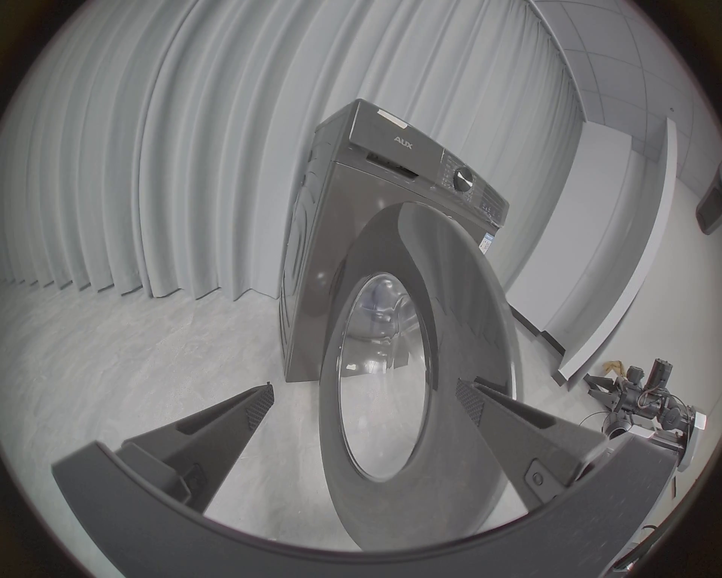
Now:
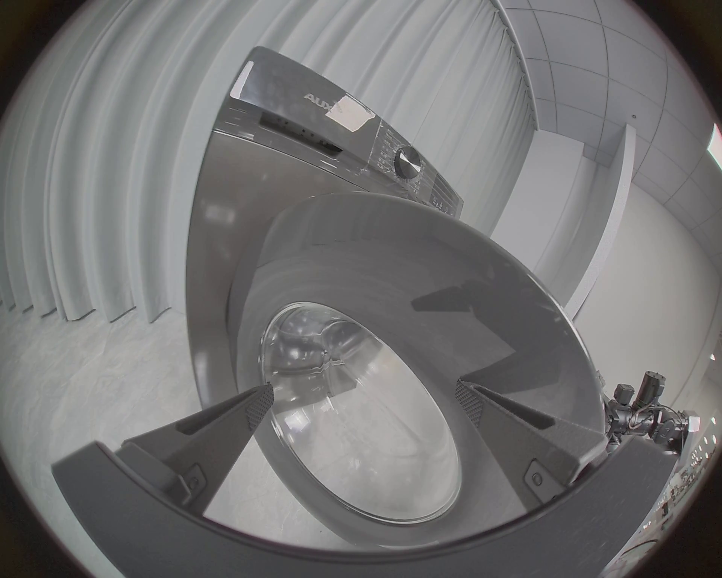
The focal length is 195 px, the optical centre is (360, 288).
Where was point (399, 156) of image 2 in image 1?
[457, 175]
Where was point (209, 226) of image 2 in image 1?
[331, 226]
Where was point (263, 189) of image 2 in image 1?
[367, 202]
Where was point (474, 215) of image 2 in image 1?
[526, 211]
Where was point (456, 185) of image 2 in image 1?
[506, 183]
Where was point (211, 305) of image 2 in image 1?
[323, 280]
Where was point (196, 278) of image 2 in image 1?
[316, 260]
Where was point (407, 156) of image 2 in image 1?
[462, 174]
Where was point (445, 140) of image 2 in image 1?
[494, 140]
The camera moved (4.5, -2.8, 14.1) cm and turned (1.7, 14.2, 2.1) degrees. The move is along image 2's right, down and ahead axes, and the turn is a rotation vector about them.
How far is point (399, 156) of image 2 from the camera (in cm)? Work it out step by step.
Match in image 1: (457, 175)
Lens distortion: too large to triangulate
Estimated depth ≈ 28.8 cm
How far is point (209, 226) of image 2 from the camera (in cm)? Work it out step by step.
Match in image 1: (331, 226)
Lens distortion: too large to triangulate
Estimated depth ≈ 20.8 cm
